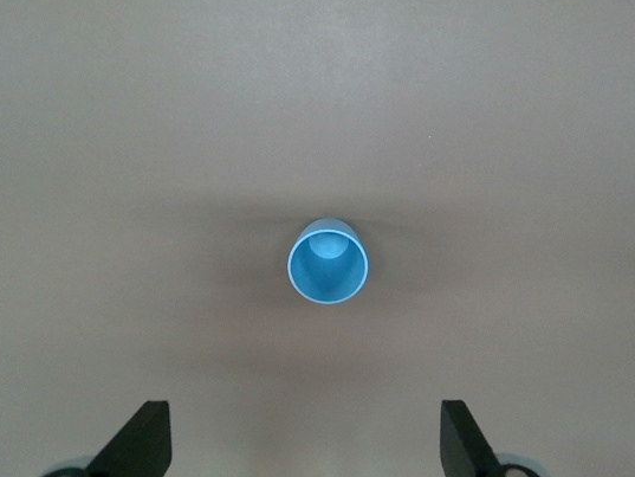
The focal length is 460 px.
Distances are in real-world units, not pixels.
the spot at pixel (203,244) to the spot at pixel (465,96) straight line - 34.7 centimeters
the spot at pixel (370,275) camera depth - 56.7 centimeters
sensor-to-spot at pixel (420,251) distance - 55.5 centimeters
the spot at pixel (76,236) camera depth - 56.0 centimeters
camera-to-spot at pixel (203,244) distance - 56.0 centimeters
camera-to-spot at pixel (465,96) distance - 49.8 centimeters
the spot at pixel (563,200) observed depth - 53.1 centimeters
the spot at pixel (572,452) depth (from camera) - 64.0 centimeters
